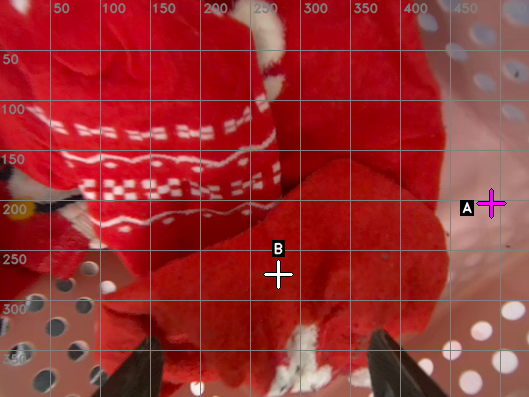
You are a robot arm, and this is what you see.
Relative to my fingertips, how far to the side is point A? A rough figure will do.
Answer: 0.10 m right
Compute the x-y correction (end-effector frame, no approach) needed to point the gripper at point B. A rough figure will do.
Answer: 0.00 m right; 0.02 m up
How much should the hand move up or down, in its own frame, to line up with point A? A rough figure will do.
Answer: 0.03 m up
